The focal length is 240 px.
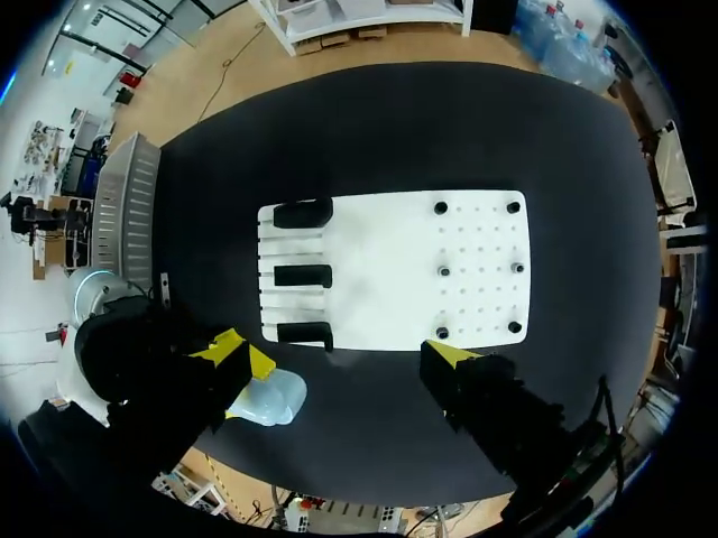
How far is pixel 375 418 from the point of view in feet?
0.772

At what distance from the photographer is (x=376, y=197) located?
0.227m

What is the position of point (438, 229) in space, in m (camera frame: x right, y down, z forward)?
(0.089, -0.031, 0.213)

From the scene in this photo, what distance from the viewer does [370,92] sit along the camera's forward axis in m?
0.232

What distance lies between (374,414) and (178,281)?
0.337 meters

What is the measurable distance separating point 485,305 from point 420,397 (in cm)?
12.3

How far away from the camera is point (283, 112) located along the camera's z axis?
0.261 m

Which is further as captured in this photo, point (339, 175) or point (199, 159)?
point (199, 159)

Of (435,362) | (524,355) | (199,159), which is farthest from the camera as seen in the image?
(199,159)

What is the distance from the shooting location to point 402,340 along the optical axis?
22.3 cm

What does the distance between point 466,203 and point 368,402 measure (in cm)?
24.0

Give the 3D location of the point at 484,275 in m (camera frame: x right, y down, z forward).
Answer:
(0.135, 0.013, 0.202)

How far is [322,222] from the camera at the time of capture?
0.706 ft

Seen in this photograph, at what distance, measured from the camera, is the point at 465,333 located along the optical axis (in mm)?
207

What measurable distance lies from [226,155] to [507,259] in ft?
1.220

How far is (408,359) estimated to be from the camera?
0.742ft

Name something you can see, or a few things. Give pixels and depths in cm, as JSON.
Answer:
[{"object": "case", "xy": [277, 399], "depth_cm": 10.7}]

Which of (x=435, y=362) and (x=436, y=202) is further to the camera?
(x=436, y=202)
